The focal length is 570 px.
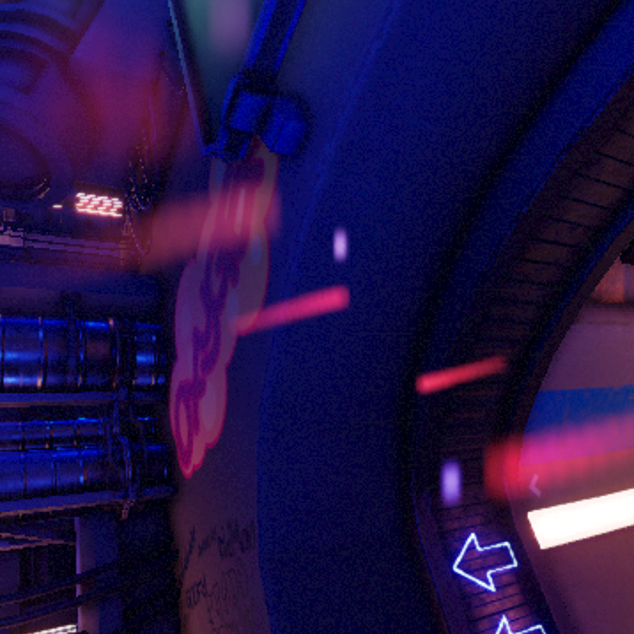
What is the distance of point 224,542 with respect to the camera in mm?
9209

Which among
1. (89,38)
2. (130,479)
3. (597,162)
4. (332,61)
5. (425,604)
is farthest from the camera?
(89,38)

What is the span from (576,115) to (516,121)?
807 millimetres

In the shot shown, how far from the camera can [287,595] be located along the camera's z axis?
7.75 metres

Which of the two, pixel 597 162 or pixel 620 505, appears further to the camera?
pixel 620 505

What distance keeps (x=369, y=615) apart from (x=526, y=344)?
5.12 m

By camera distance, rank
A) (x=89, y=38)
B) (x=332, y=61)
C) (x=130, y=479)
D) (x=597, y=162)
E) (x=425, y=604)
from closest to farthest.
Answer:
(x=332, y=61) < (x=597, y=162) < (x=425, y=604) < (x=130, y=479) < (x=89, y=38)

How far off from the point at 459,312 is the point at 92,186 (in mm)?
19728

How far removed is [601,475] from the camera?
38.0 feet

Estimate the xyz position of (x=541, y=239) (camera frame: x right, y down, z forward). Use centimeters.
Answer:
(338, -114, 818)

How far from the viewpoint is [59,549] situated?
14751mm

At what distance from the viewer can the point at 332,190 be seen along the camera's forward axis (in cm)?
714

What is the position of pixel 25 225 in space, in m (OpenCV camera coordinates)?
(-6.24, -1.93, 13.48)

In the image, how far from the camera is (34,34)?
12.7 meters

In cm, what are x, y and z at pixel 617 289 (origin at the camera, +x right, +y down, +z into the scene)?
(602, -53, 1067)

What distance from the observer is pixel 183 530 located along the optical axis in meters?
11.3

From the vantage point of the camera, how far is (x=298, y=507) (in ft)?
27.3

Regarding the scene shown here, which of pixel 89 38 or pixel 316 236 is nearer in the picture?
pixel 316 236

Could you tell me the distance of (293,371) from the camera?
8201mm

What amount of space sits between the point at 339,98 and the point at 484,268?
3.04m

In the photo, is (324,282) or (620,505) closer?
(324,282)

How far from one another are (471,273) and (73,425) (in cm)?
929

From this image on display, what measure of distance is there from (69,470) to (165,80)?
811 cm
